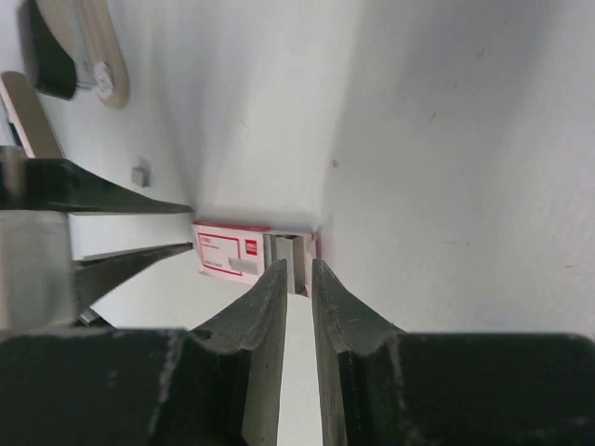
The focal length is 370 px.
quick q: the surface at (462, 130) farther from cam than the surface at (363, 179)?
A: No
B: Yes
-> A
Give the depth of the surface at (27, 39) relative to the camera.
A: 0.24 m
B: 1.89 m
C: 0.48 m
D: 0.96 m
-> A
How far away from the viewer does the surface at (175, 36) sit?
A: 0.24 m
B: 0.12 m
C: 0.49 m
-> A
